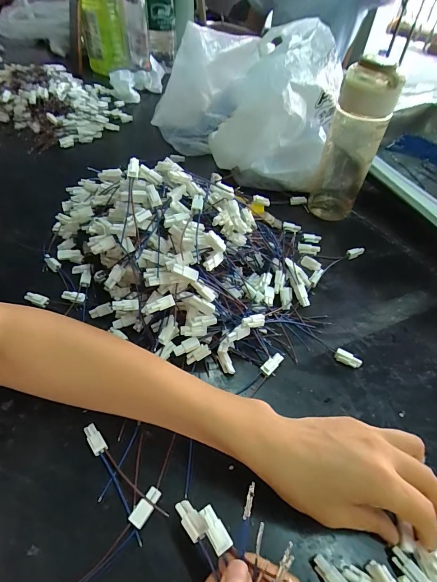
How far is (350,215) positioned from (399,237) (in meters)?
0.077

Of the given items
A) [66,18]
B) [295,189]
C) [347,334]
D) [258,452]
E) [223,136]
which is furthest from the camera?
[66,18]

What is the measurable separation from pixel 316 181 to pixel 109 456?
1.507ft

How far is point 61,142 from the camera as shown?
61.5cm

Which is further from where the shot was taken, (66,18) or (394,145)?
(66,18)

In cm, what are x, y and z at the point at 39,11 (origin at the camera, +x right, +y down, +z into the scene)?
(-53.7, -84.1, 98.5)

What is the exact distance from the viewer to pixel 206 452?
0.268m

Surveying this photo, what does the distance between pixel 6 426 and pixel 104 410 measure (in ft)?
0.293

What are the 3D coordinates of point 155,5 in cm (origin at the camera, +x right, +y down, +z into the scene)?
(-16.3, -73.3, 84.0)

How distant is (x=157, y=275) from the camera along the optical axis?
309mm

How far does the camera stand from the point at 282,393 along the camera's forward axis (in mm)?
308

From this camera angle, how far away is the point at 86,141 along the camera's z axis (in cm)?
62.6

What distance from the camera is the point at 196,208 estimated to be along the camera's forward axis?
1.025 ft

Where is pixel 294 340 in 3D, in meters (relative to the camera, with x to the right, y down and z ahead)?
(0.079, 0.052, 0.343)

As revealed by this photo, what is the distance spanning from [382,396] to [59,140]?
665mm

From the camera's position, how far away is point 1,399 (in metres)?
0.285

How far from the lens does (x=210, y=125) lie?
0.626m

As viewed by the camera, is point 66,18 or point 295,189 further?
point 66,18

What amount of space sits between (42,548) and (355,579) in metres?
0.211

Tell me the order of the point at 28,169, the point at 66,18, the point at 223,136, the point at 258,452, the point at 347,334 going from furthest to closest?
the point at 66,18, the point at 28,169, the point at 223,136, the point at 347,334, the point at 258,452

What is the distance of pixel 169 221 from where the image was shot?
0.995ft

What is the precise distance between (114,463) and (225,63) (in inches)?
25.88

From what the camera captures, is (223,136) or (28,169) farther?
(28,169)
